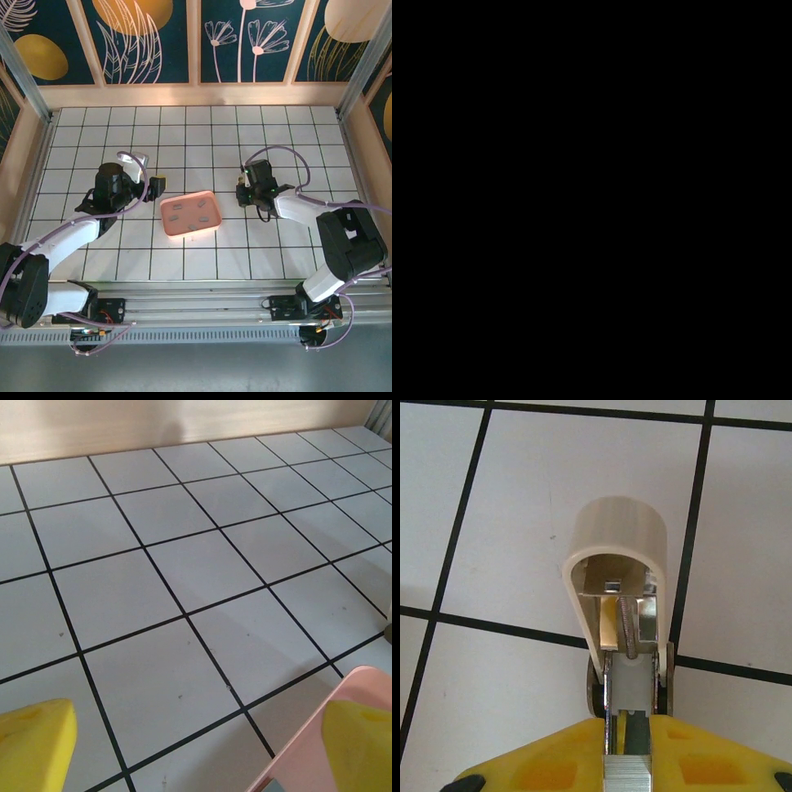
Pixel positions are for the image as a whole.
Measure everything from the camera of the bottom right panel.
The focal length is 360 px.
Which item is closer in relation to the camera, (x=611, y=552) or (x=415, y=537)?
(x=611, y=552)

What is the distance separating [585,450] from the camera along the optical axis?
15.8 centimetres

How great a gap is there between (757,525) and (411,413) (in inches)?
6.61

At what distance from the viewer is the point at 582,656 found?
14.1 cm

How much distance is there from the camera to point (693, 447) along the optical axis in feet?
0.49

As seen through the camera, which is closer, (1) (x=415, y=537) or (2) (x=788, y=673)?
(2) (x=788, y=673)

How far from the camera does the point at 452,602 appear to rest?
0.16 meters

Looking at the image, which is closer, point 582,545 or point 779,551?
point 582,545

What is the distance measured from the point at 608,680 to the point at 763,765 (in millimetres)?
55

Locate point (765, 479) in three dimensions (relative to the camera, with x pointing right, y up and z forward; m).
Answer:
(0.068, 0.046, 0.140)

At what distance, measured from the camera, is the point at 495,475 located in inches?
6.45

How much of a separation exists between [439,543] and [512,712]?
80mm

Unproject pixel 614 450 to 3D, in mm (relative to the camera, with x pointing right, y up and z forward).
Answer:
(8, 62, 155)

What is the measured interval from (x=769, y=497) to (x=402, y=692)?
0.551 ft

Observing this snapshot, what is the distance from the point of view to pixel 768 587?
0.13 m

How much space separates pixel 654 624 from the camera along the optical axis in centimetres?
9.6

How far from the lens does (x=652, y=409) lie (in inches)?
6.12

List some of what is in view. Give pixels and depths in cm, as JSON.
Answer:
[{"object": "stapler", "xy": [619, 586], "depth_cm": 7.9}]
